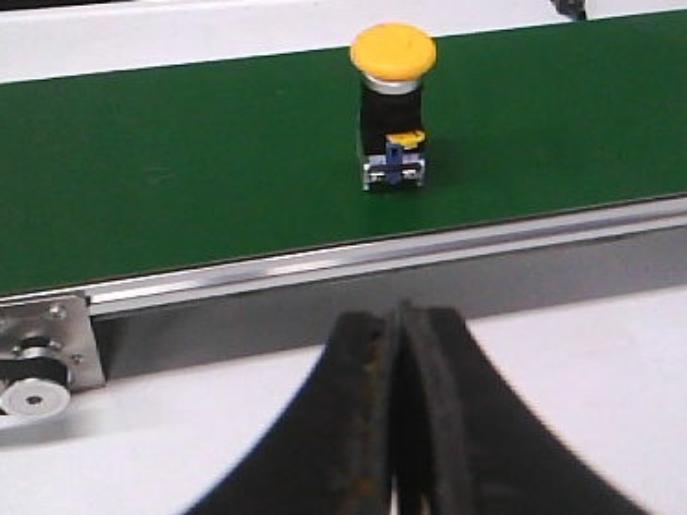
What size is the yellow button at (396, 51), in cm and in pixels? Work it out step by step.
Real size ≈ 3.6 cm
Edge pixels: (351, 51), (434, 51)
Size in the image = 434 - 351 = 83 px
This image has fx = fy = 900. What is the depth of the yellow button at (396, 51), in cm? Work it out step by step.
Depth = focal length × real size / size in the image = 900 × 3.6 / 83 = 39.0 cm
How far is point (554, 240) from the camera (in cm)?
43.8
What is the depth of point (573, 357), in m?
0.451
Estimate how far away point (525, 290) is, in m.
0.481
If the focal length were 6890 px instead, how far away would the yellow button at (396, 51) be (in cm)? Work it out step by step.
Depth = focal length × real size / size in the image = 6890 × 3.6 / 83 = 298.8 cm
